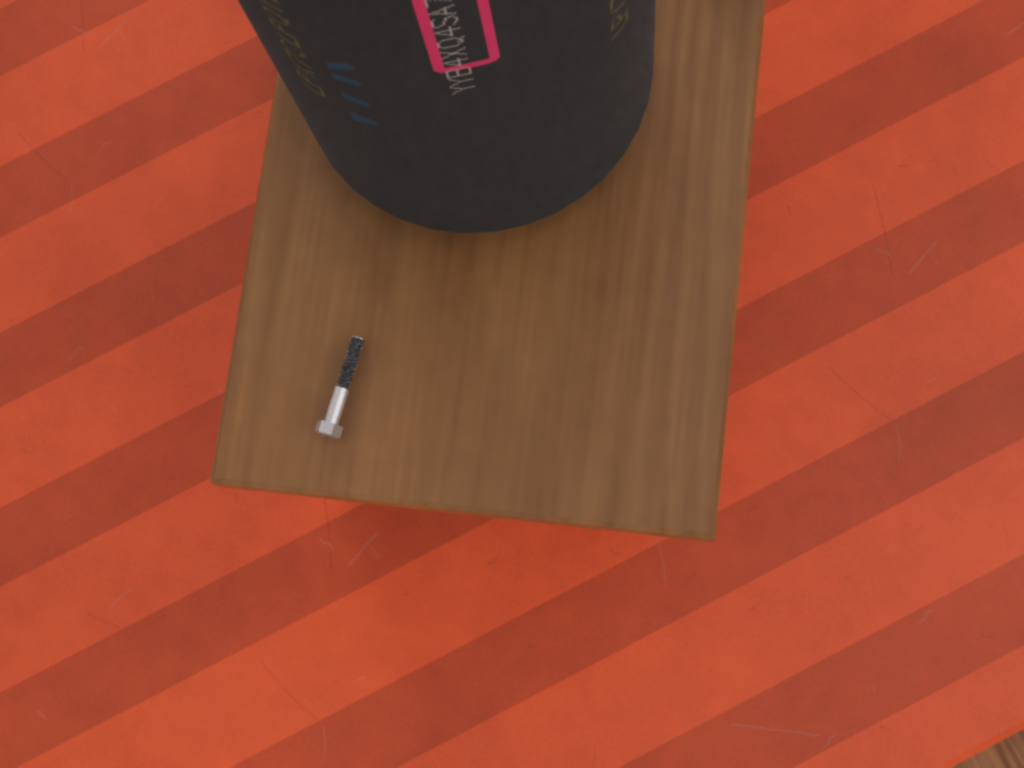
* **the bolt at column 341, row 391 distance to camera:** 0.293 m.
* **camera range to the spot at pixel column 189, row 278:** 0.413 m.
* **depth reading for the spot at pixel column 456, row 396:** 0.294 m.
* **true distance the bolt at column 341, row 391 to the spot at pixel column 276, row 375:** 0.015 m.
* **depth at the spot at pixel column 276, row 375:** 0.298 m.
